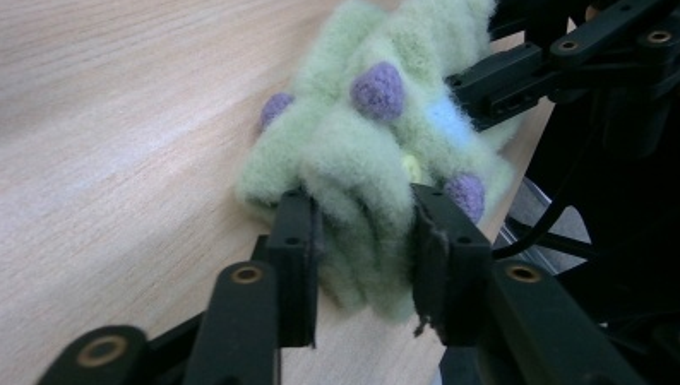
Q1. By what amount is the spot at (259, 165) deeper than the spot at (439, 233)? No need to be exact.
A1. 2 centimetres

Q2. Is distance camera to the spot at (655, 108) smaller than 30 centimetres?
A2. yes

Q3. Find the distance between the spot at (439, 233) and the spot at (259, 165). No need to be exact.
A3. 5 centimetres

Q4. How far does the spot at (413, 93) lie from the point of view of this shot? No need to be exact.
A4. 12 centimetres

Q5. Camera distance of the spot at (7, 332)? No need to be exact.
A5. 7 centimetres

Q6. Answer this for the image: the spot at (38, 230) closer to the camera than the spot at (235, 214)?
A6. yes

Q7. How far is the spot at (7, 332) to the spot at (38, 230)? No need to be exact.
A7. 2 centimetres

